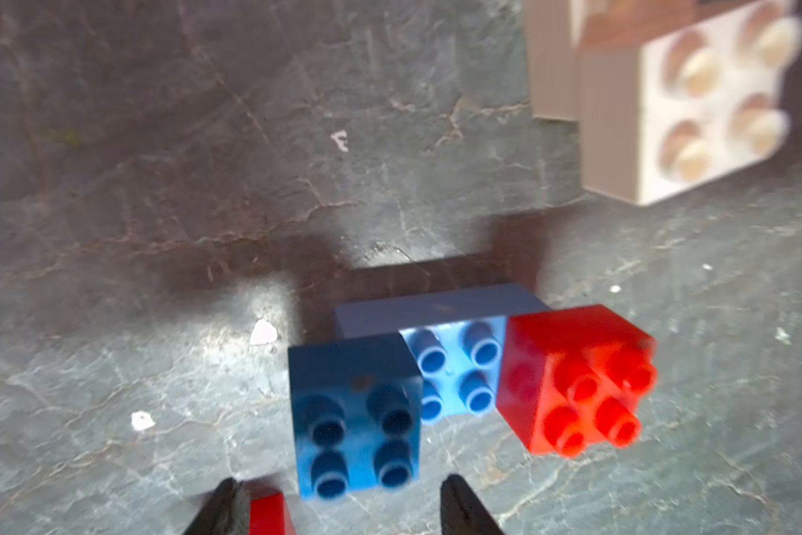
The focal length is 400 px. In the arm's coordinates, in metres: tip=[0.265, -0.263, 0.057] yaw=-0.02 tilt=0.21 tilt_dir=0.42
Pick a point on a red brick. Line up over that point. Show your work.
Red brick: pixel (572, 378)
Where the gripper would land: (340, 488)
Gap right in the image ≈ 0.060 m
Gap up in the image ≈ 0.022 m
Image right, in the arm's axes = (cos(yaw), sin(yaw)) = (cos(-0.02), sin(-0.02)) = (1.000, -0.020)
Image up, in the arm's axes = (-sin(yaw), cos(yaw)) = (0.020, 1.000)
Move = gap right * image right + gap up * image up = 0.060 * (1.000, -0.020) + 0.022 * (0.020, 1.000) = (0.060, 0.021) m
Target = tip + move = (0.265, -0.263) + (0.060, 0.021) = (0.325, -0.242) m
Distance to move = sqrt(0.060^2 + 0.021^2) = 0.064 m
Already lined up (within 0.02 m)? 0.064 >= 0.02, so no
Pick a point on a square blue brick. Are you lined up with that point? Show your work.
Square blue brick: pixel (356, 417)
Where the gripper would land: (340, 488)
Gap right in the image ≈ 0.005 m
Gap up in the image ≈ 0.017 m
Image right, in the arm's axes = (cos(yaw), sin(yaw)) = (cos(-0.02), sin(-0.02)) = (1.000, -0.020)
Image up, in the arm's axes = (-sin(yaw), cos(yaw)) = (0.020, 1.000)
Move = gap right * image right + gap up * image up = 0.005 * (1.000, -0.020) + 0.017 * (0.020, 1.000) = (0.005, 0.017) m
Target = tip + move = (0.265, -0.263) + (0.005, 0.017) = (0.270, -0.246) m
Distance to move = sqrt(0.005^2 + 0.017^2) = 0.018 m
Lined up (within 0.02 m)? 0.018 < 0.02, so yes
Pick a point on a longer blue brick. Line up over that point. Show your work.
Longer blue brick: pixel (454, 373)
Where the gripper would land: (340, 488)
Gap right in the image ≈ 0.039 m
Gap up in the image ≈ 0.011 m
Image right, in the arm's axes = (cos(yaw), sin(yaw)) = (cos(-0.02), sin(-0.02)) = (1.000, -0.020)
Image up, in the arm's axes = (-sin(yaw), cos(yaw)) = (0.020, 1.000)
Move = gap right * image right + gap up * image up = 0.039 * (1.000, -0.020) + 0.011 * (0.020, 1.000) = (0.039, 0.010) m
Target = tip + move = (0.265, -0.263) + (0.039, 0.010) = (0.304, -0.253) m
Distance to move = sqrt(0.039^2 + 0.010^2) = 0.040 m
Already lined up (within 0.02 m)? 0.040 >= 0.02, so no
